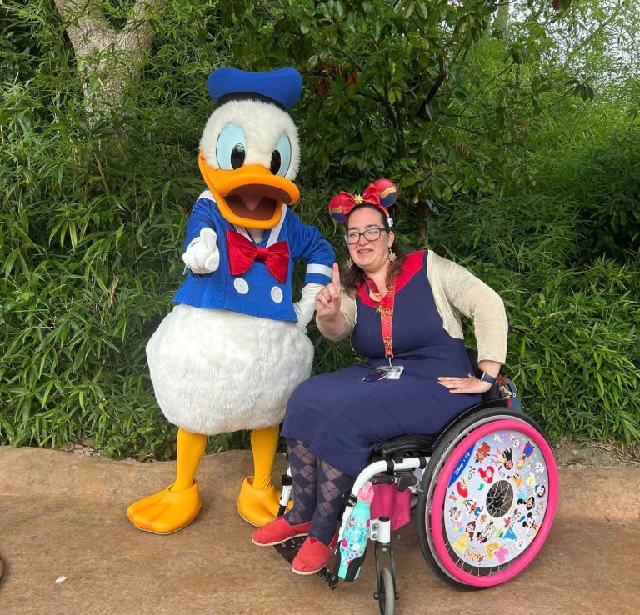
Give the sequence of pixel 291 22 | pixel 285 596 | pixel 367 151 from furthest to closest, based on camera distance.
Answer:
pixel 367 151 → pixel 291 22 → pixel 285 596

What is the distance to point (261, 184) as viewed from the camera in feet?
6.77

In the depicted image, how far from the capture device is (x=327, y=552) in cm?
195

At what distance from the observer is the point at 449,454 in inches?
69.2

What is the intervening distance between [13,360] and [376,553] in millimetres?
2025

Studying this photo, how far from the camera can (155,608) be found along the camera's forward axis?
1.85 metres

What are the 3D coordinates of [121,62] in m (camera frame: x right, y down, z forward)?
(-1.06, -1.30, 3.14)

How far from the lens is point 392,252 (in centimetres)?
223

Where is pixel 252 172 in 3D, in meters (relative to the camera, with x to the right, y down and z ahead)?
(-0.24, -0.48, 2.11)

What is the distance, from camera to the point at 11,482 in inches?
104

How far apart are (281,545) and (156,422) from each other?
1.02 metres

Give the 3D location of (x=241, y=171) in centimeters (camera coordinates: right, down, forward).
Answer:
(-28, -49, 211)

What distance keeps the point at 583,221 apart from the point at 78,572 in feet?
10.8

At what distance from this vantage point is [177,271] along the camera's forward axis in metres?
2.89

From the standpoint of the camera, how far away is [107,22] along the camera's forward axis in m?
3.39

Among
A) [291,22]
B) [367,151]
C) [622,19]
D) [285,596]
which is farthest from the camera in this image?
[622,19]

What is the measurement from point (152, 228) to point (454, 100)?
203 cm

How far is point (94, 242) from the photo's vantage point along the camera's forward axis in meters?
2.83

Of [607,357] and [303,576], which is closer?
[303,576]

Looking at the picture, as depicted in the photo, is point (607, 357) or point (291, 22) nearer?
point (291, 22)

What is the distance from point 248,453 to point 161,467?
40cm

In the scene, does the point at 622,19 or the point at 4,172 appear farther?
the point at 622,19

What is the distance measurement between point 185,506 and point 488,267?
6.46ft
